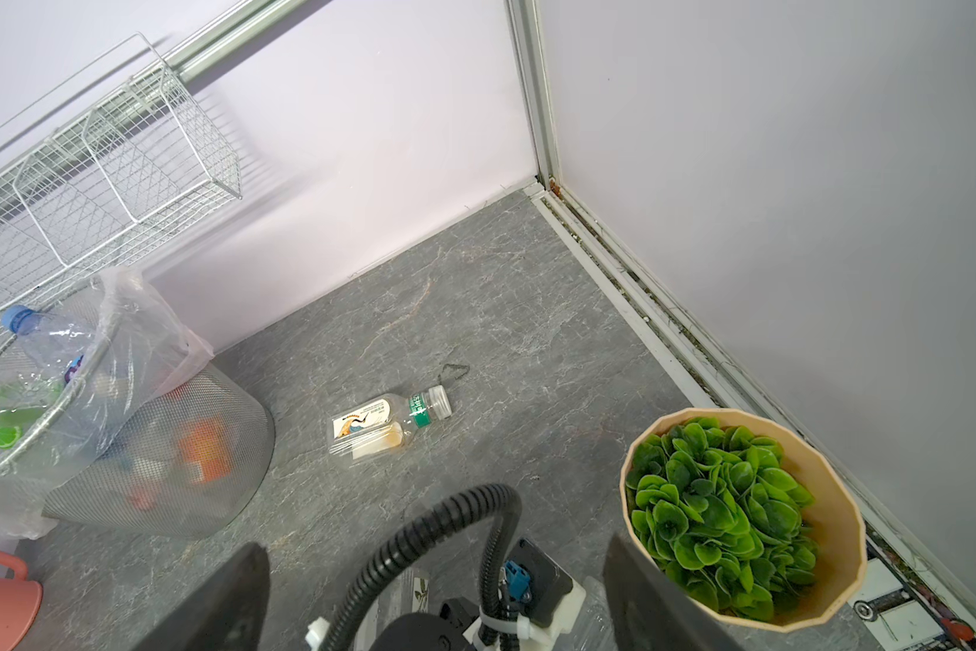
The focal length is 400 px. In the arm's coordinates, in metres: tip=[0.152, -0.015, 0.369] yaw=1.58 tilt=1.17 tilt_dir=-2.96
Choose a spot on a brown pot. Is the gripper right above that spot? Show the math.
Brown pot: pixel (835, 519)
Where the gripper would land: (582, 641)
Offset right in the picture ≈ 0.181 m
Offset up in the picture ≈ 0.050 m
Picture right, in the arm's axes = (cos(yaw), sin(yaw)) = (cos(1.58), sin(1.58)) = (-0.009, 1.000)
Picture up, in the arm's axes = (-sin(yaw), cos(yaw)) = (-1.000, -0.009)
Move = offset right × picture right + offset up × picture up = 0.181 × (-0.009, 1.000) + 0.050 × (-1.000, -0.009) = (-0.052, 0.181) m
Target = tip + move = (0.152, -0.015) + (-0.052, 0.181) = (0.100, 0.166) m
Length of the move = √((-0.052)² + 0.181²) = 0.188 m
Lined up (within 0.02 m)? 0.188 ≥ 0.02, so no
